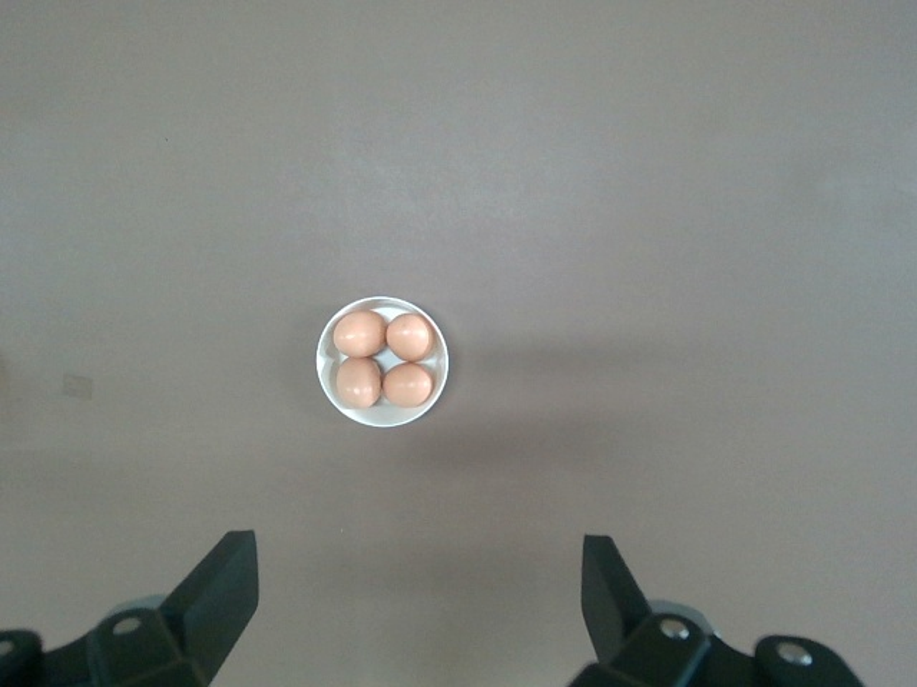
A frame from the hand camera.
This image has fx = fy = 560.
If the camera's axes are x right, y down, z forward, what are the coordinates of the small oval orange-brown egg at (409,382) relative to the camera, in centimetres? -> (-4.8, 3.4, 50.3)
